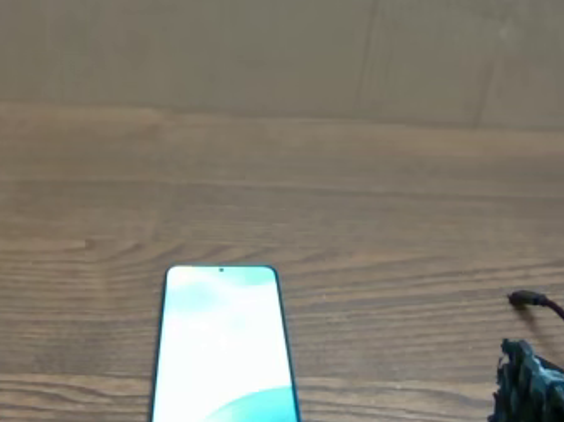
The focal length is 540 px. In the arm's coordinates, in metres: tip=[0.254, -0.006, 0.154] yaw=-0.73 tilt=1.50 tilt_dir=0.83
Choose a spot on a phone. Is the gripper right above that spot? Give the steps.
Phone: at (224, 419)
Where the gripper would land: below the picture
Offset right in the picture ≈ 0.005 m
Offset up in the picture ≈ 0.109 m
Picture right, in the arm's axes = (cos(yaw), sin(yaw)) = (cos(-0.73), sin(-0.73)) = (0.745, -0.667)
Picture up, in the arm's axes = (-sin(yaw), cos(yaw)) = (0.667, 0.745)
Move = offset right × picture right + offset up × picture up = 0.005 × (0.745, -0.667) + 0.109 × (0.667, 0.745) = (0.076, 0.078) m
Goal = tip + move = (0.254, -0.006) + (0.076, 0.078) = (0.330, 0.072) m
Distance to move = √(0.076² + 0.078²) = 0.109 m
Lined up (within 0.02 m)? 0.109 ≥ 0.02, so no
